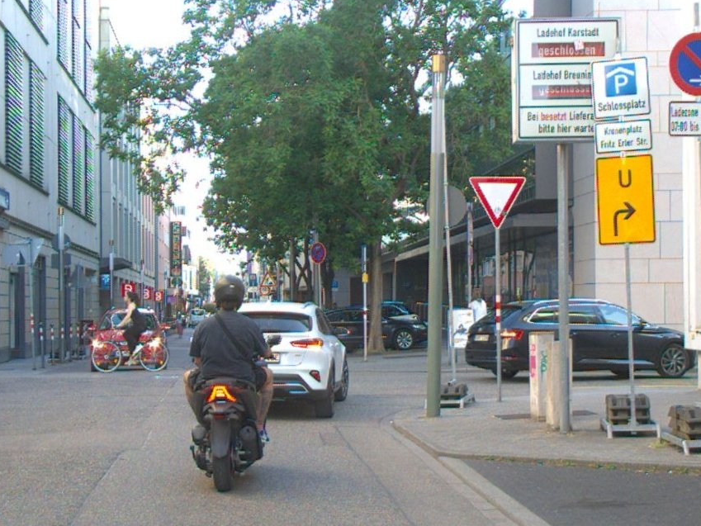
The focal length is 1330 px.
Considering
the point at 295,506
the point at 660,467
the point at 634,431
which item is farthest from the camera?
the point at 634,431

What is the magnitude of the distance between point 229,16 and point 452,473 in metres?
26.5

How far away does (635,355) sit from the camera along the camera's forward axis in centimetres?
2581

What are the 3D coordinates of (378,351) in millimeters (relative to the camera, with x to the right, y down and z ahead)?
(827, 2499, 39511)

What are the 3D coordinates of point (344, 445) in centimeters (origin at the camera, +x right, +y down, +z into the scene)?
(-7, 191, 1464)

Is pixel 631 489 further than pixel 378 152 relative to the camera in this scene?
No

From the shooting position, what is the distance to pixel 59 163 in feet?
175

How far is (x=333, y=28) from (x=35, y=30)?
652 inches

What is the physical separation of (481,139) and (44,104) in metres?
17.9

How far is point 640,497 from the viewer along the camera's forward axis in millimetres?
10413

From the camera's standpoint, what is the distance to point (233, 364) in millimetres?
11071

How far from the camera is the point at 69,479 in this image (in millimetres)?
11332

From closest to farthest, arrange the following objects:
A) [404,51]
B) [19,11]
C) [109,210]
[404,51], [19,11], [109,210]

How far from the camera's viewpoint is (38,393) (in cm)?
2294

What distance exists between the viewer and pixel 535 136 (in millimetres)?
14249

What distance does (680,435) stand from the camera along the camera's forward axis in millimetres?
12880

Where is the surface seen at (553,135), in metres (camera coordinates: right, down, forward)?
(2.15, -1.28, 14.25)

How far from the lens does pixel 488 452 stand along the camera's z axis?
43.2 feet

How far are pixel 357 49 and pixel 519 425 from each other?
62.7ft

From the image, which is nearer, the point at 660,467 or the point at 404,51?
the point at 660,467

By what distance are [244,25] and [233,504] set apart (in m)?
31.1

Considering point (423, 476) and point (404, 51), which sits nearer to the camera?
point (423, 476)

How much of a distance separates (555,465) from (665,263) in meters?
27.0
